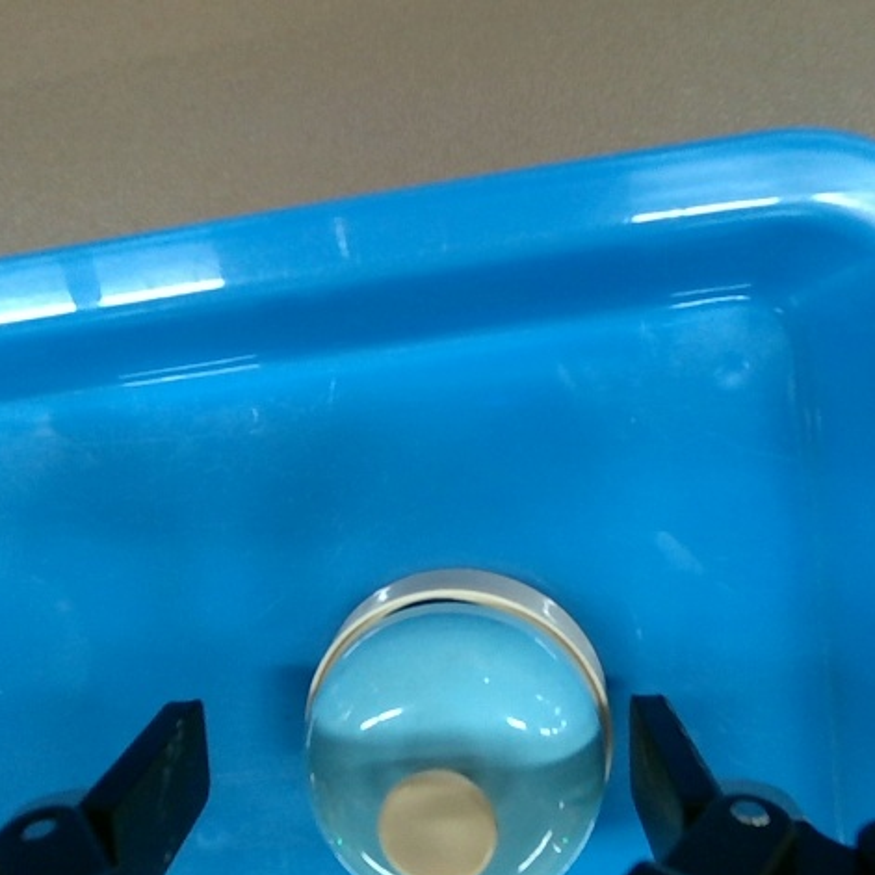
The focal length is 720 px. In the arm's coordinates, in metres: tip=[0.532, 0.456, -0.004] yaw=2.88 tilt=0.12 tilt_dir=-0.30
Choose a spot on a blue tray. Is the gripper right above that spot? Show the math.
Blue tray: pixel (693, 389)
Where the gripper would land: (417, 710)
Offset right in the picture ≈ 0.059 m
Offset up in the picture ≈ 0.074 m
Picture right, in the arm's axes = (cos(yaw), sin(yaw)) = (cos(2.88), sin(2.88)) = (-0.966, 0.259)
Picture up, in the arm's axes = (-sin(yaw), cos(yaw)) = (-0.259, -0.966)
Move = offset right × picture right + offset up × picture up = 0.059 × (-0.966, 0.259) + 0.074 × (-0.259, -0.966) = (-0.076, -0.056) m
Goal = tip + move = (0.532, 0.456) + (-0.076, -0.056) = (0.456, 0.400) m
Distance to move = √((-0.076)² + (-0.056)²) = 0.094 m
Lined up (within 0.02 m)? 0.094 ≥ 0.02, so no
